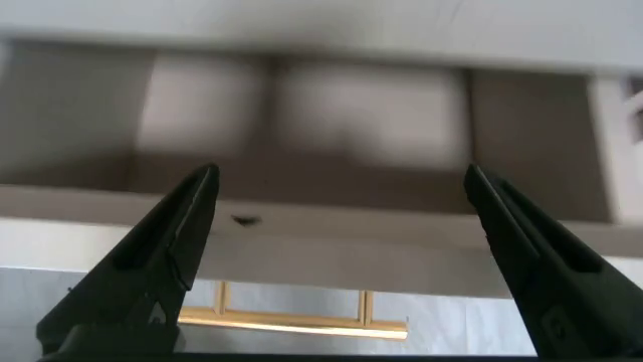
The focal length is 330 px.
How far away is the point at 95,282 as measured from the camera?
0.077m

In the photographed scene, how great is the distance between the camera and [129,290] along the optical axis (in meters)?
0.077

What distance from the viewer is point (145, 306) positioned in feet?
0.253

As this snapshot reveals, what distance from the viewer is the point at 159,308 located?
0.280 feet

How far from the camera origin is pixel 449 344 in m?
0.539

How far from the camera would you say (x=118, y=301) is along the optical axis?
0.243ft

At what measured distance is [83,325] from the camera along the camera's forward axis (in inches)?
2.67
